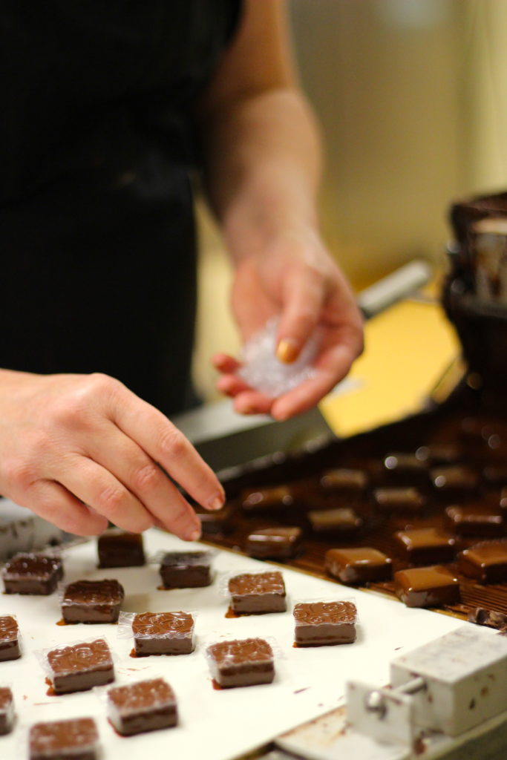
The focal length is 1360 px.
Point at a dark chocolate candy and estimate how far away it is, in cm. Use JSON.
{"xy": [142, 706], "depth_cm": 59.1}
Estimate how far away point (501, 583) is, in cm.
70.4
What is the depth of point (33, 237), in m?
0.865
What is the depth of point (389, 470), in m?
0.857
